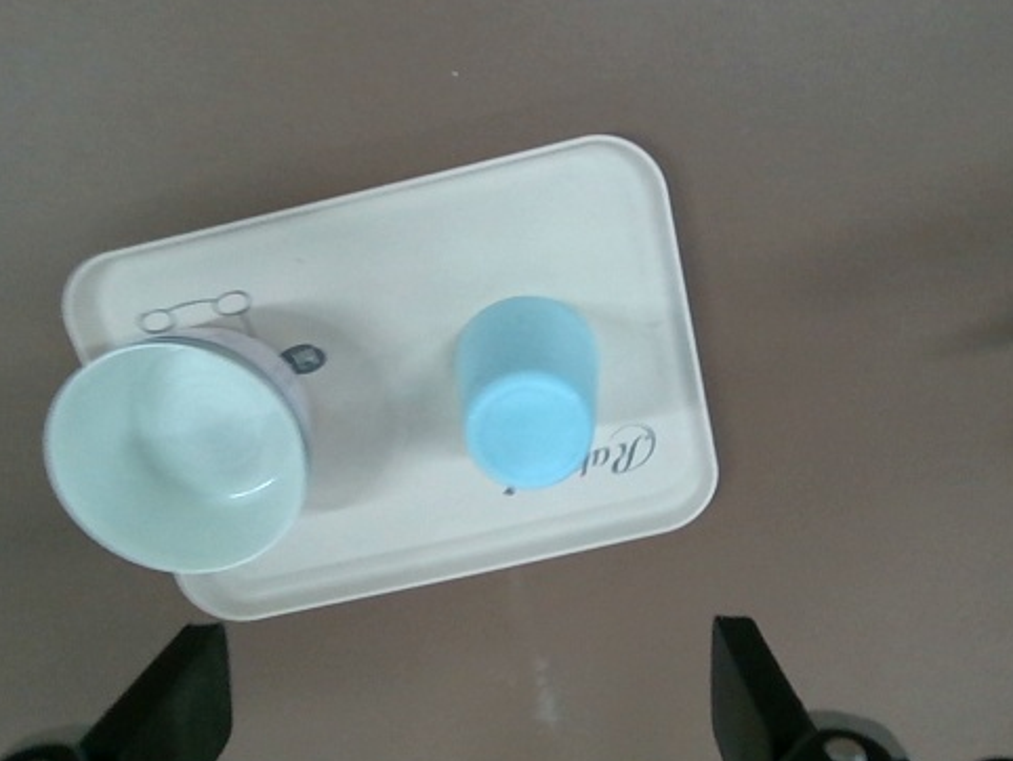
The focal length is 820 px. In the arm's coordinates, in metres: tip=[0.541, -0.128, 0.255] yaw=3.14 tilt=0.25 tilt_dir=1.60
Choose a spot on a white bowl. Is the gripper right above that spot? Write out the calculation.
White bowl: pixel (177, 455)
Going straight down, the gripper lands at: (499, 277)
Offset right in the picture ≈ -0.169 m
Offset up in the picture ≈ -0.085 m
Picture right, in the arm's axes = (cos(yaw), sin(yaw)) = (cos(3.14), sin(3.14)) = (-1.000, 0.002)
Picture up, in the arm's axes = (-sin(yaw), cos(yaw)) = (-0.002, -1.000)
Move = offset right * picture right + offset up * picture up = -0.169 * (-1.000, 0.002) + (-0.085) * (-0.002, -1.000) = (0.169, 0.085) m
Goal = tip + move = (0.541, -0.128) + (0.169, 0.085) = (0.710, -0.043) m
Distance to move = sqrt(0.169^2 + 0.085^2) = 0.189 m
Lined up (within 0.02 m)? 0.189 >= 0.02, so no
